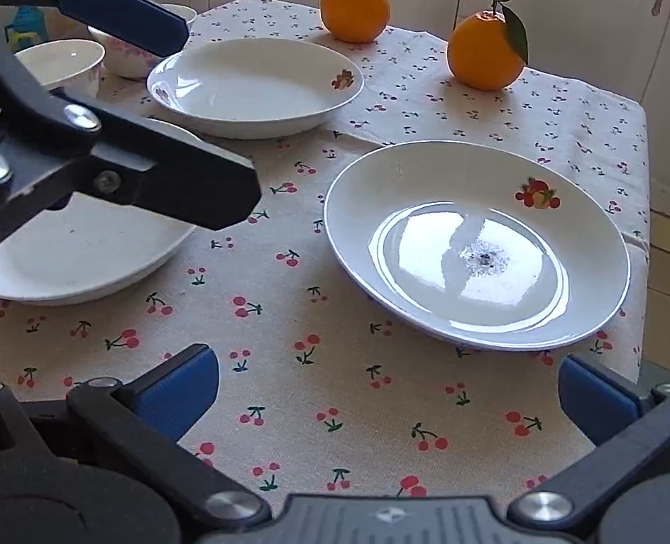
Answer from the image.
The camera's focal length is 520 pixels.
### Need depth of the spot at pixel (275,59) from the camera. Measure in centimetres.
The camera is 47.7cm from the spot at pixel (275,59).

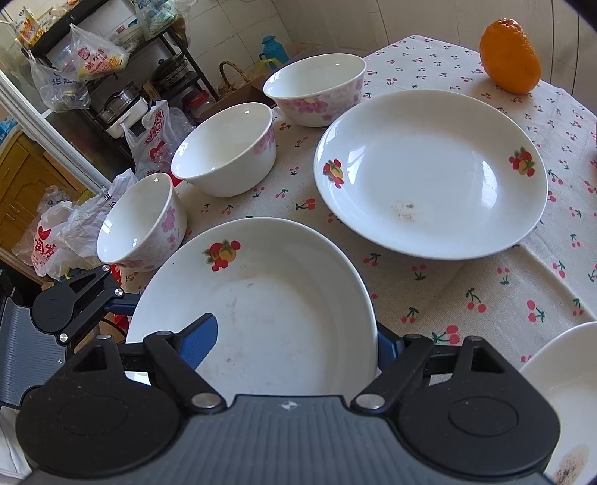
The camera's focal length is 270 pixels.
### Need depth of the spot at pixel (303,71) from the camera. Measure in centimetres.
The camera is 27.6cm from the spot at pixel (303,71).

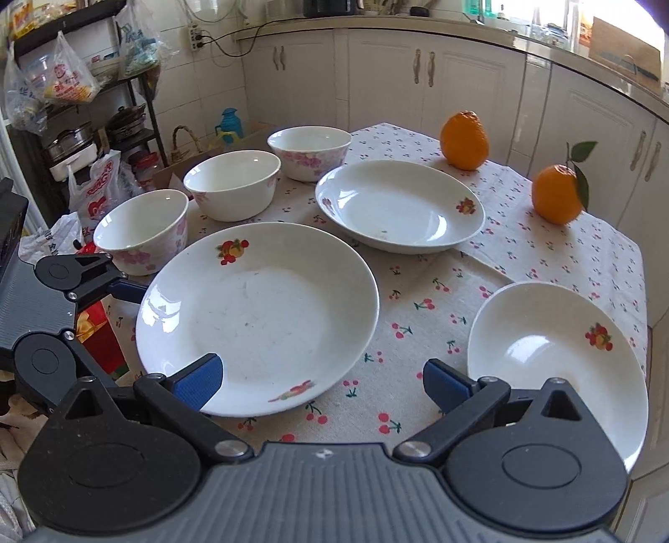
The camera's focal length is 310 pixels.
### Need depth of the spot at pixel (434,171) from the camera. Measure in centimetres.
The camera is 35.6cm from the spot at pixel (434,171).

